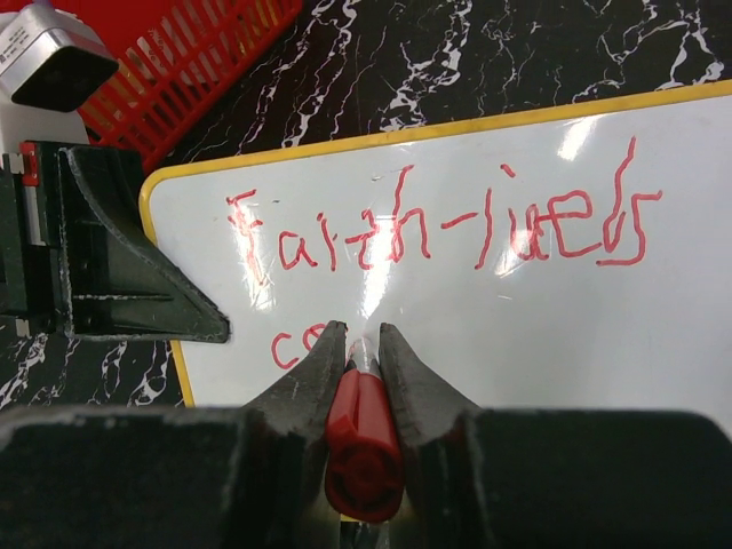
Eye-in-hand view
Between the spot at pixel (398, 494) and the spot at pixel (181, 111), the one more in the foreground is the spot at pixel (398, 494).
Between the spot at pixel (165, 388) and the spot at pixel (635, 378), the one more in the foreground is the spot at pixel (635, 378).
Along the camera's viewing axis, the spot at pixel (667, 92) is eighteen centimetres out.
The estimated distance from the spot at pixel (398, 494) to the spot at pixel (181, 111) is fifty centimetres.
